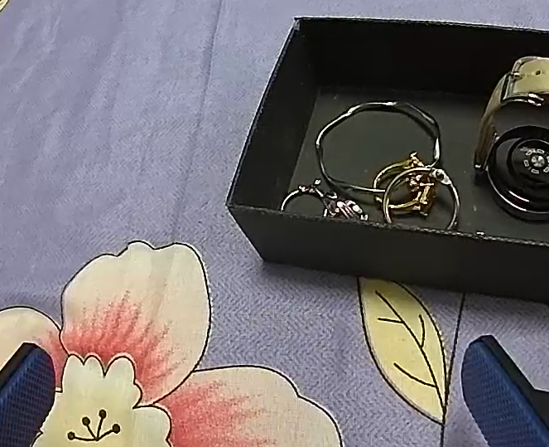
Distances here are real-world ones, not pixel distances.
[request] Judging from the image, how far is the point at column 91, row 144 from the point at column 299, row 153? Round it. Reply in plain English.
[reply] My estimate is 0.11m.
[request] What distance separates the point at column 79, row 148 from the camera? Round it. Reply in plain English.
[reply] Around 0.25m.
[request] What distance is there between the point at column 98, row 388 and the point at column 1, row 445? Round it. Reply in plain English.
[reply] It's about 0.11m.
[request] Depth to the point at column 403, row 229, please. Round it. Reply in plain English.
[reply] Depth: 0.15m.
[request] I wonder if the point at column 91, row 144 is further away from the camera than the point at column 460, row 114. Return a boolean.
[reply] True
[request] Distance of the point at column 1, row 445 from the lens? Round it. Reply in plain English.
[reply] Depth: 0.08m.
